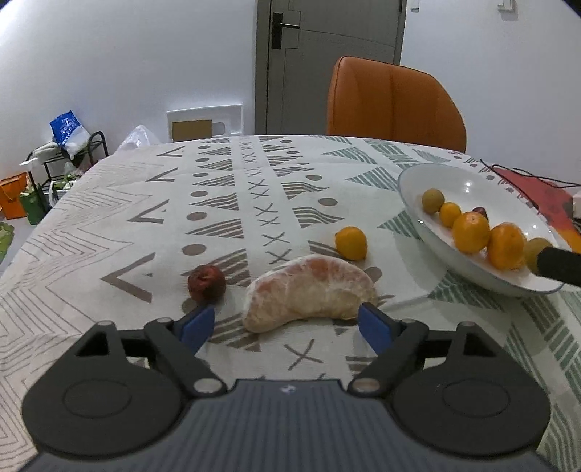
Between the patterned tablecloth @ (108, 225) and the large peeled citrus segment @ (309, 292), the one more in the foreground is the large peeled citrus segment.
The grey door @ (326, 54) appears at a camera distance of 128.9 cm.
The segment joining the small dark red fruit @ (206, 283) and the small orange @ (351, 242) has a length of 10.8 cm.
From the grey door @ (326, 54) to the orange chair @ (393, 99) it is 94.9 cm.
